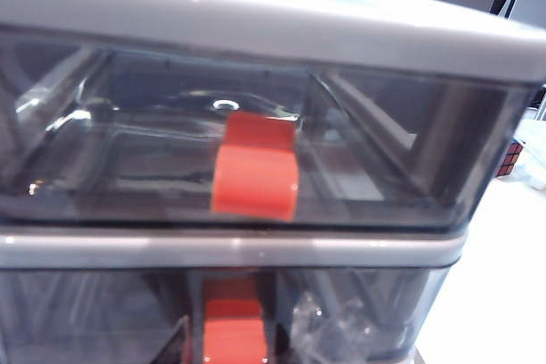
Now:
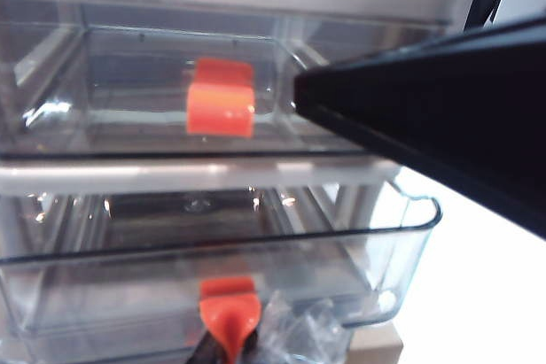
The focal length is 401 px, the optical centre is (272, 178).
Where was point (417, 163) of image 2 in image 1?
moved
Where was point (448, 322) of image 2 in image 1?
out of view
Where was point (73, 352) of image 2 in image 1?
out of view
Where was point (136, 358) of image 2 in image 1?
out of view
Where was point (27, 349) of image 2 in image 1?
out of view
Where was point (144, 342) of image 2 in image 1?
out of view
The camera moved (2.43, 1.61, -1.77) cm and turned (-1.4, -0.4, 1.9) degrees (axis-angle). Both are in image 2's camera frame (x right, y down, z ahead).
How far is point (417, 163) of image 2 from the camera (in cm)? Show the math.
In image 1: it moved, so can't triangulate
Depth by eye ~ 9.2 cm
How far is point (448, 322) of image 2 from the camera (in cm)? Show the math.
In image 1: out of view, so can't triangulate
Depth by eye ~ 34.1 cm
